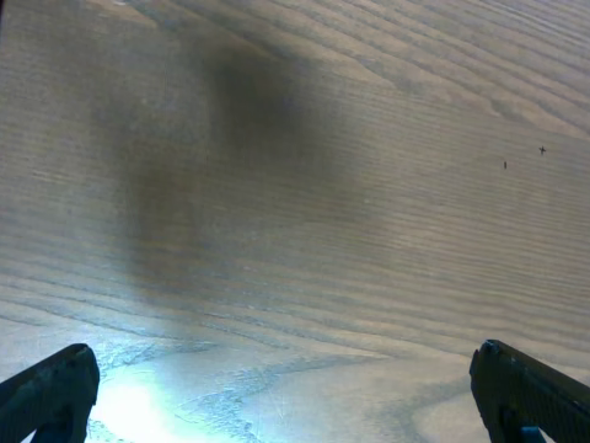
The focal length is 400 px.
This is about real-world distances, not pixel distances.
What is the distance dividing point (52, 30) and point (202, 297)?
0.174 m

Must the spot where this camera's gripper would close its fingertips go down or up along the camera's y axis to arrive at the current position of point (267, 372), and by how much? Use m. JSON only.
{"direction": "down", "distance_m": 0.055}

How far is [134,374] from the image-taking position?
214 millimetres

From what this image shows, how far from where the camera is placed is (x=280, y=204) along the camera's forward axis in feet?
0.811

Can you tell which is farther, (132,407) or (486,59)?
(486,59)

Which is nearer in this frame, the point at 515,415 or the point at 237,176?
the point at 515,415

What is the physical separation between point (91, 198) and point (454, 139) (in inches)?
9.49

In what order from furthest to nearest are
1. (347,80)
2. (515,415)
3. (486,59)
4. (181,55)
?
(486,59) → (347,80) → (181,55) → (515,415)

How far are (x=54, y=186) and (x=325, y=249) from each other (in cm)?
15.9

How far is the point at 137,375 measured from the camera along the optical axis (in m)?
0.215

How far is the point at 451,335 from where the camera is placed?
0.885 feet

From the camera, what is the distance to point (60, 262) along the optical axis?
21.0 cm

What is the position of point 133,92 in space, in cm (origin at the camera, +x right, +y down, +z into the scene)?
(-9.5, -7.5, 23.0)

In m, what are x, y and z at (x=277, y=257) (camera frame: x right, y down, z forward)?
(-0.011, 0.022, 0.243)

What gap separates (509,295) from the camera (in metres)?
0.286

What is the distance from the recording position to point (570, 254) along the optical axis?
30.5cm

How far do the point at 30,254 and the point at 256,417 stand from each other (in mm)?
154

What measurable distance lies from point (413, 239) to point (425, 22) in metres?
0.159

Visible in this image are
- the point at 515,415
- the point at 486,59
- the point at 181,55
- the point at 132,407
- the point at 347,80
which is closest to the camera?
the point at 515,415

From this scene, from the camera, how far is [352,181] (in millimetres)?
262

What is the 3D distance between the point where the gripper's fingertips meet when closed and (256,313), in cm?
14.4

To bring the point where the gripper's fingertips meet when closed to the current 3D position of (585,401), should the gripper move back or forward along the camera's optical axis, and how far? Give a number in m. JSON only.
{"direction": "back", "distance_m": 0.031}

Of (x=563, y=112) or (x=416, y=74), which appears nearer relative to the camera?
(x=416, y=74)

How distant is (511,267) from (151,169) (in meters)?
0.254

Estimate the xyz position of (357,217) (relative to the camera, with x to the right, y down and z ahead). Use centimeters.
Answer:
(4.0, -0.3, 26.0)

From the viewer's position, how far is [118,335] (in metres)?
0.214

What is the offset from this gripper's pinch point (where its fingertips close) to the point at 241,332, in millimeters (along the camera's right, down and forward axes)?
(-28, 31, 137)
